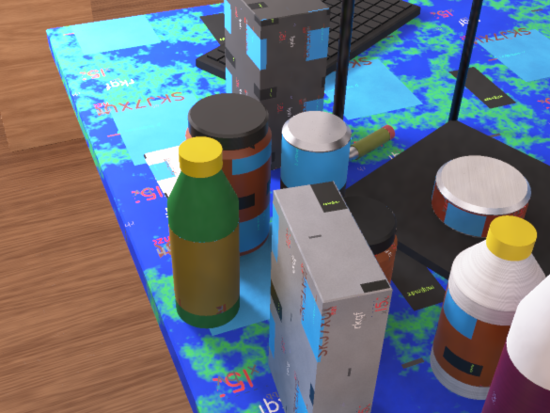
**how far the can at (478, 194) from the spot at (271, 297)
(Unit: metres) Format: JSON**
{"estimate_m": 0.24}

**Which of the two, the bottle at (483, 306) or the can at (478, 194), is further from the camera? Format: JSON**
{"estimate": "can"}

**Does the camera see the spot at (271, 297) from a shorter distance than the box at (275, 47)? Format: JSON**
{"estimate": true}

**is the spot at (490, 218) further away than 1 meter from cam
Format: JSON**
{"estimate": false}

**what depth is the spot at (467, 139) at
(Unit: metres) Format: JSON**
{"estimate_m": 0.80}

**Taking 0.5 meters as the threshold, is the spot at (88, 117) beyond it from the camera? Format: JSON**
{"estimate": true}

